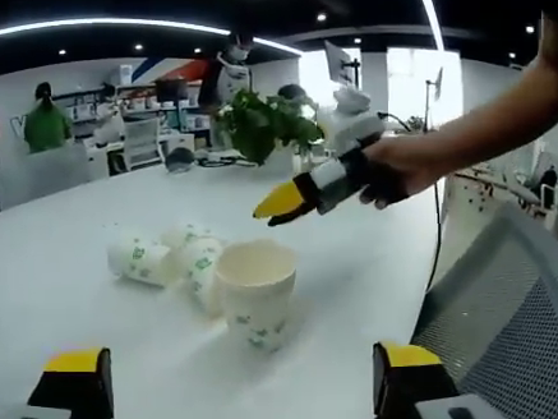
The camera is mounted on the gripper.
Operator: Distance, the upright paper cup located at [257, 293] to the white table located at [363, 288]?
Robot: 20.7 cm
Operator: gripper aperture needed for the upright paper cup?
Robot: 6.1 cm
Operator: So how long's the upright paper cup?
Robot: 9.4 cm
Operator: Nearer to camera: the white table, or the upright paper cup?
Robot: the upright paper cup
